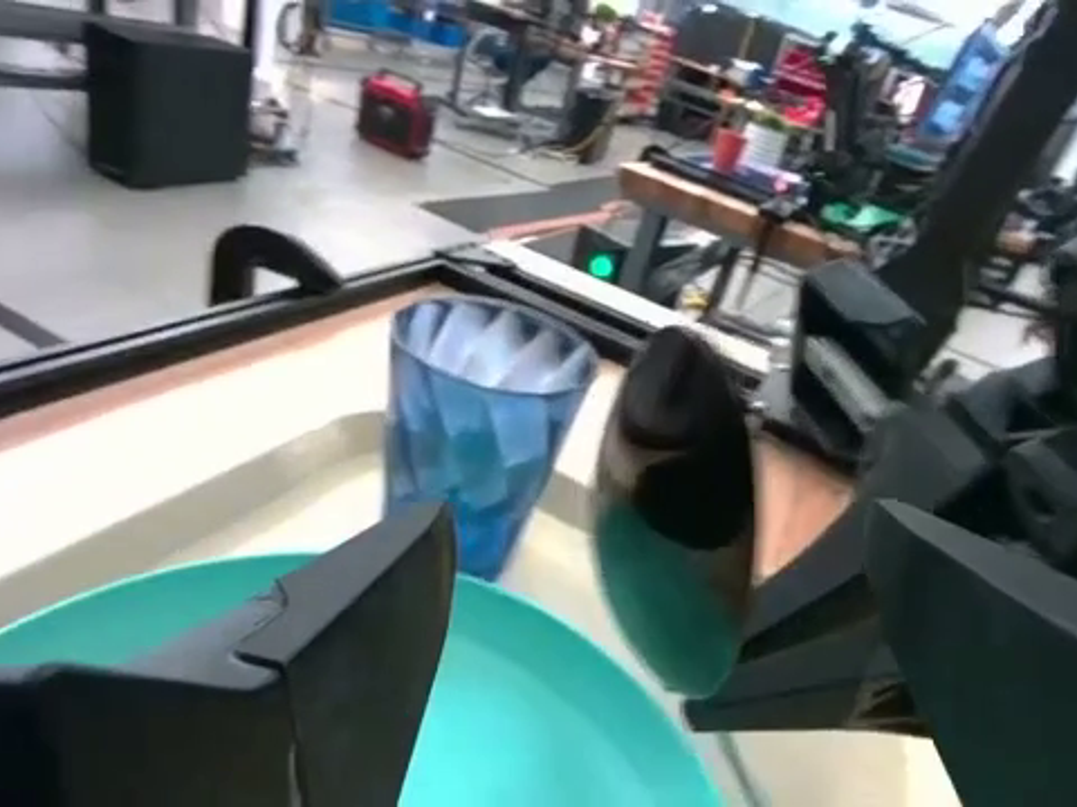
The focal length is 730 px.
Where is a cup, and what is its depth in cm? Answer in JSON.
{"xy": [492, 366], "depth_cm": 33.8}
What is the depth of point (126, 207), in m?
2.63
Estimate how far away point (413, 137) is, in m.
4.17
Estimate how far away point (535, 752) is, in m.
0.27
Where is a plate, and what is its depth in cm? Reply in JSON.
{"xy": [548, 731], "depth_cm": 28.0}
